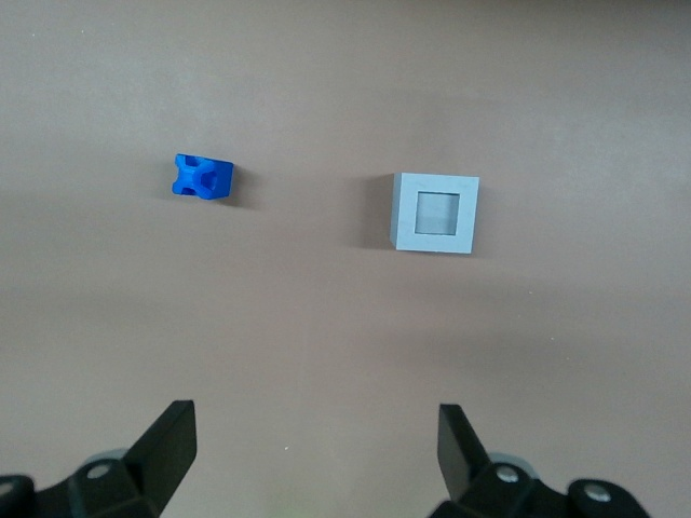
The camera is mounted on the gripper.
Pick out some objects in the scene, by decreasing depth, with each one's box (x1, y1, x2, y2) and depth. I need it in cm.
- blue plastic block: [390, 173, 479, 254]; 49.3 cm
- blue plastic block: [172, 154, 233, 200]; 48.3 cm

